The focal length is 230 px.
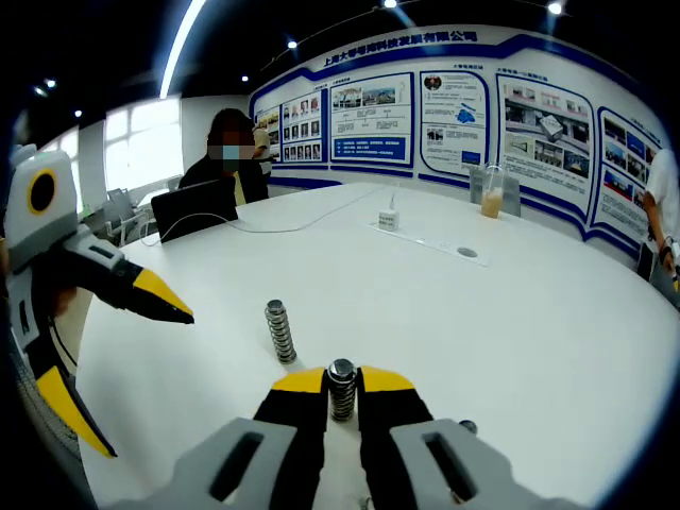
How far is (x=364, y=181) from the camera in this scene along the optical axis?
2.53 m

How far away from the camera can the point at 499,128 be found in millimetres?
1287

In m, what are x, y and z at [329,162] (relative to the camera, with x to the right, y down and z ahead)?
(-0.188, -1.342, 2.759)

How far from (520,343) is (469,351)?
0.07m

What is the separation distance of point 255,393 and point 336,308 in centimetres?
12.3

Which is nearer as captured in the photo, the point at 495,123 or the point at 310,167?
the point at 495,123

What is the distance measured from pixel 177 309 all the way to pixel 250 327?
0.10 meters

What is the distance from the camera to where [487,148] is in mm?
1457

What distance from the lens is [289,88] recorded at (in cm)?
268.2

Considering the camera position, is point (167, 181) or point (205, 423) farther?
point (167, 181)

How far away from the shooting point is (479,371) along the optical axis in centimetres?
14.9

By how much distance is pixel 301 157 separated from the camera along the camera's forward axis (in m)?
3.10

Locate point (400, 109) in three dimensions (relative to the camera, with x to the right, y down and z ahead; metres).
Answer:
(0.573, -1.564, 1.845)

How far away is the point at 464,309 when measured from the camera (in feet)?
0.74

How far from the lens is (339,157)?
2.64m

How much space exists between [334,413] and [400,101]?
2492mm

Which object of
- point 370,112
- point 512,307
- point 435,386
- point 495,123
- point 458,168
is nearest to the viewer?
point 435,386

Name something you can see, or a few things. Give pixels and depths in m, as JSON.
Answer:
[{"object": "pin", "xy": [340, 391], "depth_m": 0.103}]
